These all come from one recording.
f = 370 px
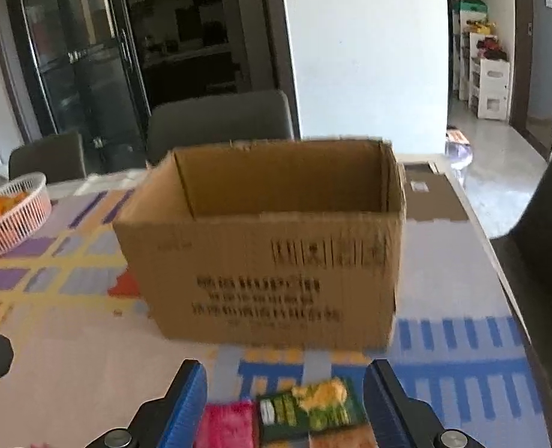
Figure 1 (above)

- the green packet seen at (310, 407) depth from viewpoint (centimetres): 27
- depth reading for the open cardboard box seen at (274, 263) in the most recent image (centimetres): 27
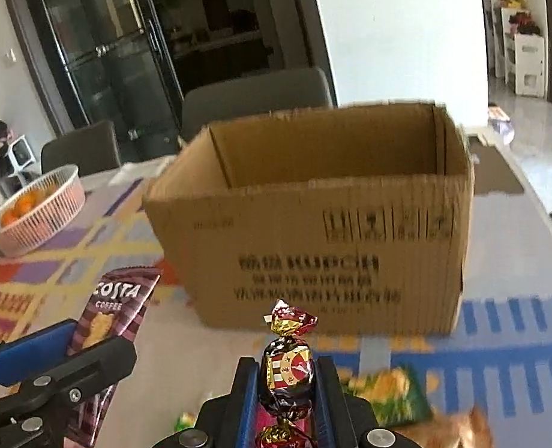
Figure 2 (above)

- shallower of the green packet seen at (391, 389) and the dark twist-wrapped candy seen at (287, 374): dark twist-wrapped candy
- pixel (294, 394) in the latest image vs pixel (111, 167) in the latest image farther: pixel (111, 167) in the latest image
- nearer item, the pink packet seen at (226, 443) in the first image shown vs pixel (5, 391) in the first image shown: pink packet seen at (226, 443) in the first image shown
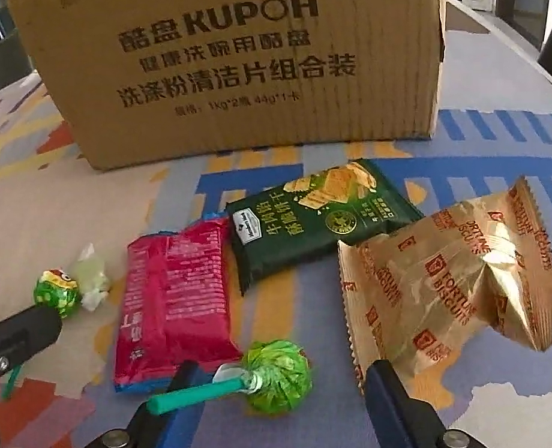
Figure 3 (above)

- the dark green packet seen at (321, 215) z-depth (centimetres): 16
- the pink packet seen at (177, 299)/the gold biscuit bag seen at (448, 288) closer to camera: gold biscuit bag
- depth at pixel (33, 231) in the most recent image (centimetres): 22
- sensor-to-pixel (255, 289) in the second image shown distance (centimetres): 29
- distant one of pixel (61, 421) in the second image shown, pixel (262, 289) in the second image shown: pixel (262, 289) in the second image shown
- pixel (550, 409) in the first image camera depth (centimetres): 22
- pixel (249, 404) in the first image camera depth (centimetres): 28
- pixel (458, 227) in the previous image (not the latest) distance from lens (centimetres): 20
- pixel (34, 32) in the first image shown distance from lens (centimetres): 148
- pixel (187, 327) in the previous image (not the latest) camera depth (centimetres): 35
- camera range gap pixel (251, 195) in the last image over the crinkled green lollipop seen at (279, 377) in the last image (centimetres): 9
